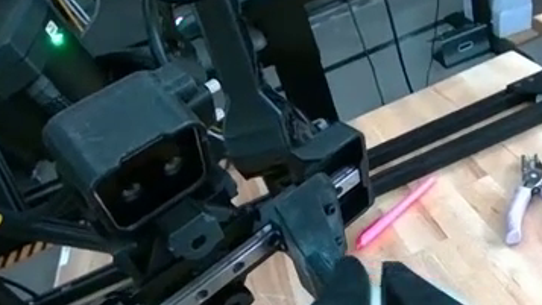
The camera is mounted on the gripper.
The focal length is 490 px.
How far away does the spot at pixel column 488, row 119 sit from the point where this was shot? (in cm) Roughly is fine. 57 centimeters.
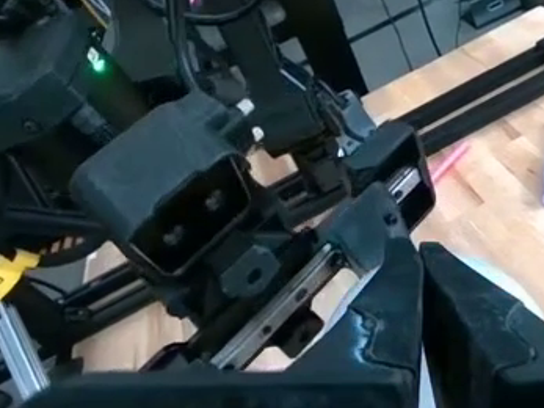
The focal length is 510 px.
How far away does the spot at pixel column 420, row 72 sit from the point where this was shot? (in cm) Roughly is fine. 63 centimeters.
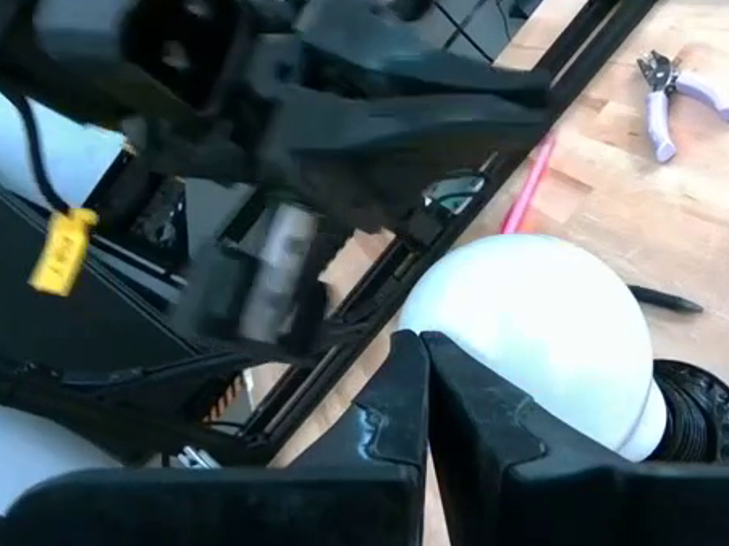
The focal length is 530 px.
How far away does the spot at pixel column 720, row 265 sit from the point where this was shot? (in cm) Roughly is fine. 33 centimeters.
